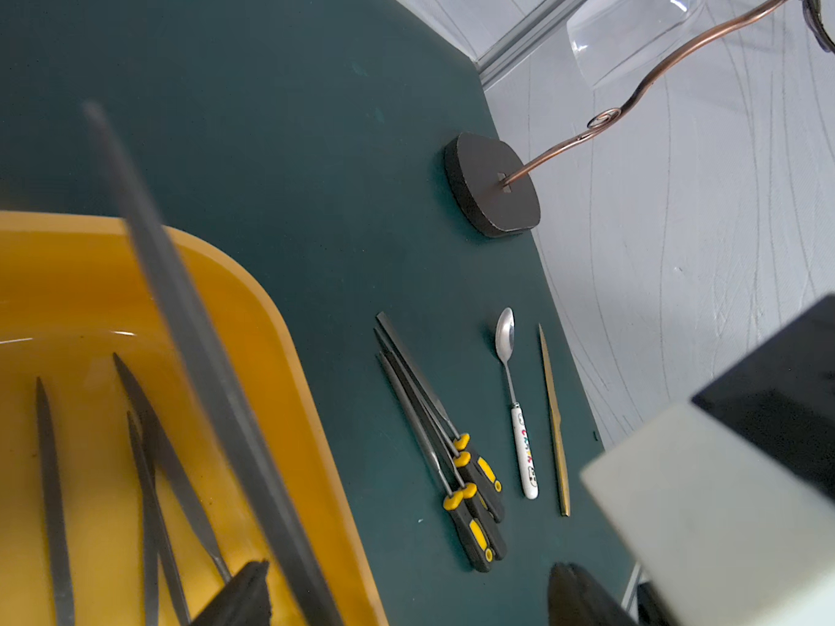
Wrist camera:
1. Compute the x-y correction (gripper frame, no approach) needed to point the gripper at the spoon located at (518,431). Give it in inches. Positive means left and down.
(-3.9, 6.2)
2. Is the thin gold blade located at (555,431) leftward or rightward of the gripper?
right
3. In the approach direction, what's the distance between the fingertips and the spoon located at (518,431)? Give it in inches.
10.5
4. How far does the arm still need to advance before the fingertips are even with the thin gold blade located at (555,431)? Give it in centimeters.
32.1
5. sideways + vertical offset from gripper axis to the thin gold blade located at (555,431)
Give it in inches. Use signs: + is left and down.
(-6.2, 7.8)
